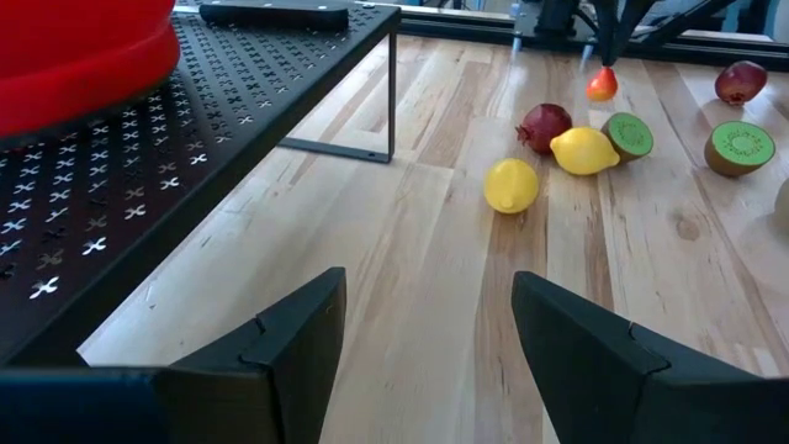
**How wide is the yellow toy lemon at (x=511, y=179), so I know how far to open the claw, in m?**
0.042 m.

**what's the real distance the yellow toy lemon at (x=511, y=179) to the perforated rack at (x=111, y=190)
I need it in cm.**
26.2 cm.

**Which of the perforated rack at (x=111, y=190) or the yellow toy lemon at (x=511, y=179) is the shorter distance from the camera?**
The perforated rack.

